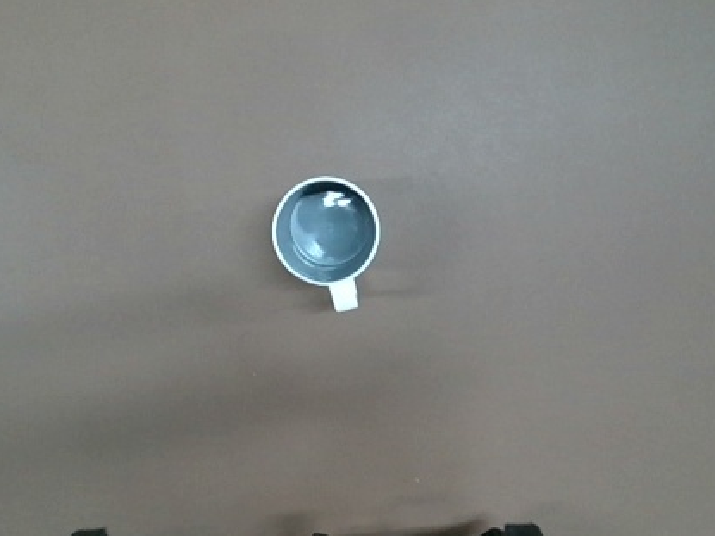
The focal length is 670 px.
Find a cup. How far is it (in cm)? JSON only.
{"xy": [326, 231], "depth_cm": 59.5}
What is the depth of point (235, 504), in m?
0.648
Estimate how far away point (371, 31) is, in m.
0.575
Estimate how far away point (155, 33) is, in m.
0.579
